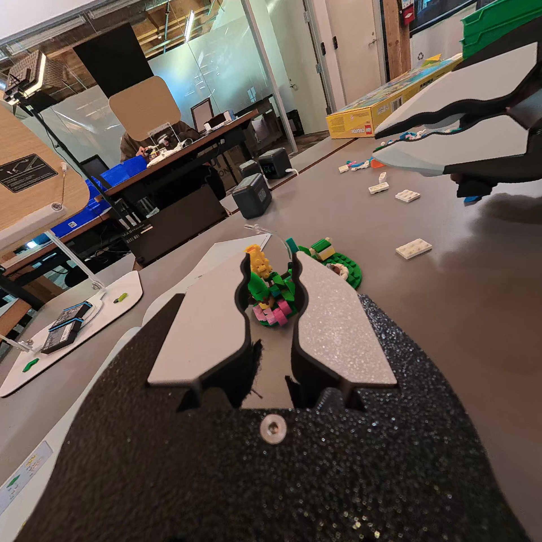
1. what's the real distance the point at 90,285 to the point at 104,306
Report lengths in inches.
About 7.8 inches, straight-line.
2. Tell me the distance from the camera to the point at 90,285. Report lengths in inches.
It's roughly 21.4 inches from the lens.
3. I'd like the distance from the camera to the point at 286,263. Report lengths in inches.
Roughly 11.1 inches from the viewpoint.
4. Depth-wise, the point at 333,244 or the point at 104,306: which comes first?
The point at 333,244, I think.
